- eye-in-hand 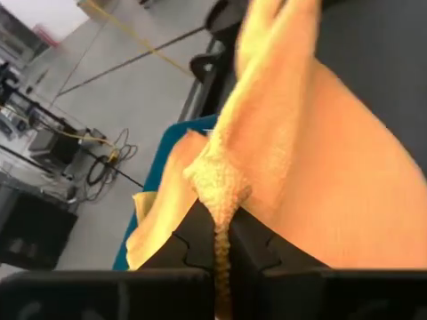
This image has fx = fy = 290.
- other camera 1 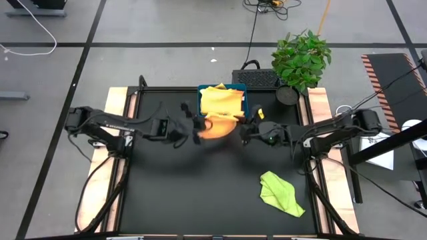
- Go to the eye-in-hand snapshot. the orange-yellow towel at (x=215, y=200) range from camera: 93 mm
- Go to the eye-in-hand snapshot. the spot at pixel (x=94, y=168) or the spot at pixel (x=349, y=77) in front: The spot at pixel (x=349, y=77)
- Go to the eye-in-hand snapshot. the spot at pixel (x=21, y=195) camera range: 1854 mm
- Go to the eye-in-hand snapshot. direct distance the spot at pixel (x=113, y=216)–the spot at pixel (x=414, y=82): 1798 mm
